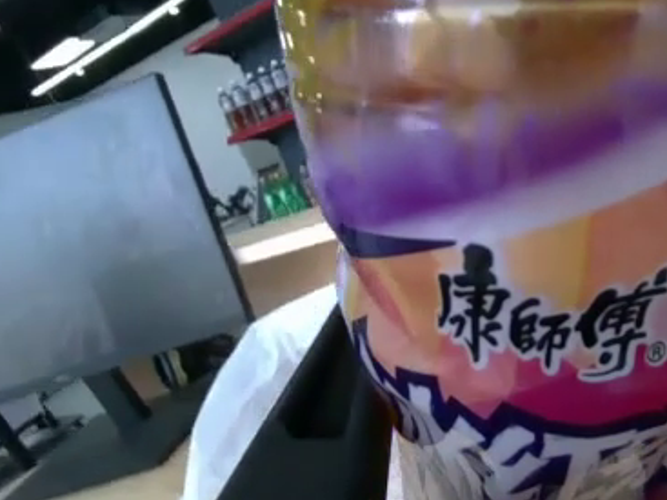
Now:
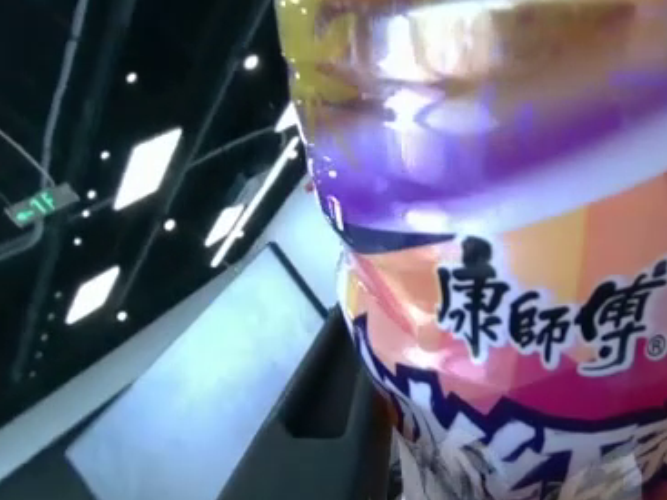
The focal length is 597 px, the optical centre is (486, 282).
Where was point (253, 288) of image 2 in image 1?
[121, 113]
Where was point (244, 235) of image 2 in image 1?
[85, 74]
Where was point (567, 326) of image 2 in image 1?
moved
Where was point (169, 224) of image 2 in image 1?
out of view
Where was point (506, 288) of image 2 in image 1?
moved
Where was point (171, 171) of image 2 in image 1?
out of view
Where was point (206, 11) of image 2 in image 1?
out of view
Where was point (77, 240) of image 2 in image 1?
out of view
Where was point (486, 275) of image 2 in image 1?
moved
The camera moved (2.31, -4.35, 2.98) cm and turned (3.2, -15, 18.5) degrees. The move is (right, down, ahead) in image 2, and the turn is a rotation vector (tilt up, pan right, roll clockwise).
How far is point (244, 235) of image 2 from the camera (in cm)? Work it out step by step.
Same point in image 1: (85, 74)
Lens distortion: small
With the camera's turn undone = (85, 74) rotated by (-3.2, 15, -18.5) degrees = (251, 230)
Shift in x = 251 - 244 = 7 px, too small to triangulate
Depth ≈ 502.3 cm
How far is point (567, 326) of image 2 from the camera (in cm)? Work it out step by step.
Same point in image 1: it moved, so can't triangulate
Depth ≈ 6.8 cm
